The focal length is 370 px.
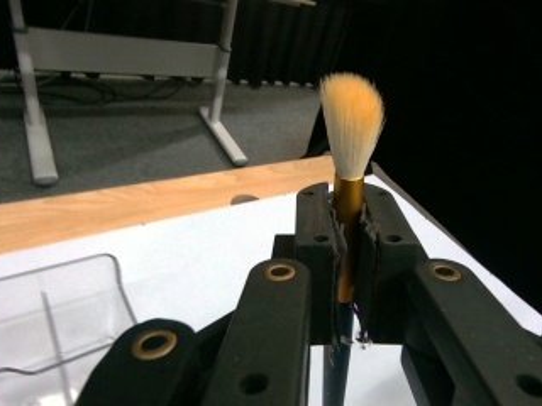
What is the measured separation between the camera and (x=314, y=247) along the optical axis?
0.079 meters

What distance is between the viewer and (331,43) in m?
2.526

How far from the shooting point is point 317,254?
0.079m

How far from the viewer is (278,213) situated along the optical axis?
502mm

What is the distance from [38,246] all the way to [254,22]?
6.862 ft

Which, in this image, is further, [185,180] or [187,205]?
[185,180]

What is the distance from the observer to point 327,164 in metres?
0.674

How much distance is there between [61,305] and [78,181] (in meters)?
1.279

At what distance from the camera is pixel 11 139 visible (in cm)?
150.6

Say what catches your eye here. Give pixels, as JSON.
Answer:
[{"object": "clear divided organizer", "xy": [24, 313]}, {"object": "makeup brush", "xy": [351, 136]}]

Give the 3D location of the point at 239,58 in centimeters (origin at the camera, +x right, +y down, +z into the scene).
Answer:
(-18.9, -89.6, 229.9)

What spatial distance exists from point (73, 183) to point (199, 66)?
741 mm

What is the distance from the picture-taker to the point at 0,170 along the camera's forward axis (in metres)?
1.370

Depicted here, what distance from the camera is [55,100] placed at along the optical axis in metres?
1.779

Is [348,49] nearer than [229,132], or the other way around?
[348,49]

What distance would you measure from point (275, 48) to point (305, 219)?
2.478 meters

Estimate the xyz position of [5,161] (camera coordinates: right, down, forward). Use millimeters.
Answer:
(-943, -149, 1405)

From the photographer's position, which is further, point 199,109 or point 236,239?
point 199,109
